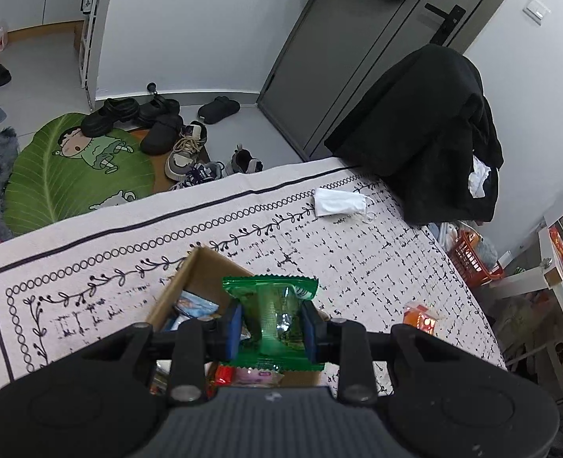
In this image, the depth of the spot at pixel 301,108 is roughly 1385 mm.
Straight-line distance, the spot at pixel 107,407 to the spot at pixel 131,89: 1360 mm.
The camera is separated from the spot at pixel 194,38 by 1043 mm.
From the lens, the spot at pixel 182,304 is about 303 mm away.
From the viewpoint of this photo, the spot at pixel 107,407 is 47 mm away.
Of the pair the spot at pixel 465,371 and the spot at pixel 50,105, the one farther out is the spot at pixel 50,105.
